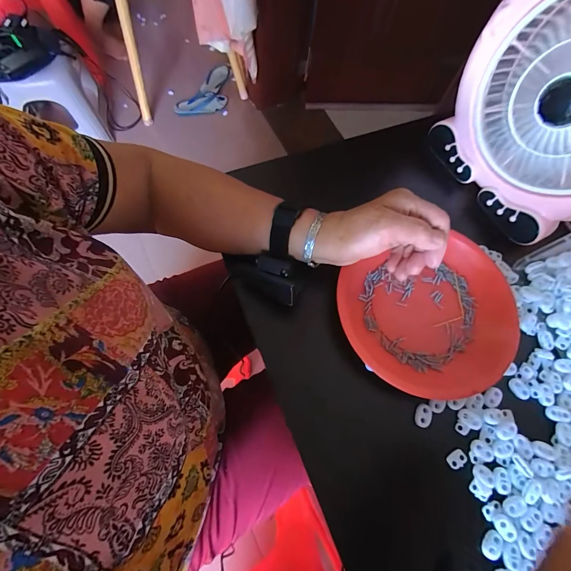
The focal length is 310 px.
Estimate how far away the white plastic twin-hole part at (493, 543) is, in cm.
28.0
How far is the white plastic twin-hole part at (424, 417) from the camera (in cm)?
31.3
